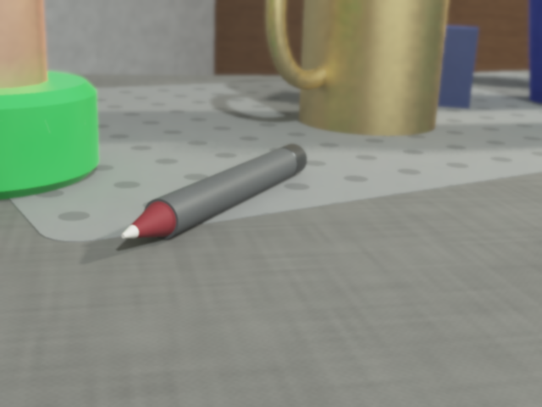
### Which object has the greater depth, pixel (400, 3) or the marker at (216, 193)? Tell me briefly.
Pixel (400, 3) is further away.

### What distance is pixel (154, 327) from the camera at? Tell me briefly.
Close to 15 cm.

### the depth at pixel (96, 354)? Tell me briefly.
Approximately 14 cm.

### Tell me how far it is between pixel (154, 327) and the marker at (216, 193). Tell me briefly.
Roughly 7 cm in a straight line.

### So how far is pixel (170, 47) from pixel (96, 354)? Tell me briefly.
It's about 391 cm.

### Which sits in front relative to the camera, pixel (223, 398) or pixel (491, 169)? Tell me briefly.
I'd say pixel (223, 398).

